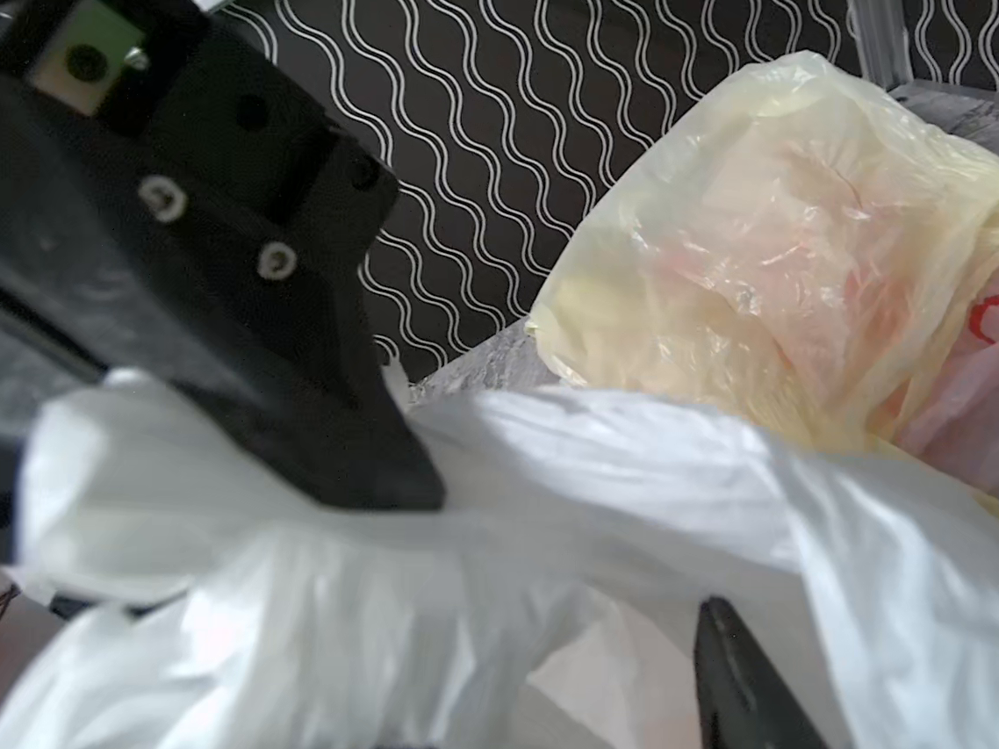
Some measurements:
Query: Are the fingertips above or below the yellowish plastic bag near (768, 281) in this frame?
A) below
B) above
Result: A)
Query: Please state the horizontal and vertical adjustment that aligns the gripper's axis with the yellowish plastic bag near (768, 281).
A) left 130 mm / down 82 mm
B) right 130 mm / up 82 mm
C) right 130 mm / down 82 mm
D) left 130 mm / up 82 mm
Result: C)
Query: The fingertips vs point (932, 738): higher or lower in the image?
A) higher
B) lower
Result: A)
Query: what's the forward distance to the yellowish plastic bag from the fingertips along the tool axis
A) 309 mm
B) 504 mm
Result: A)
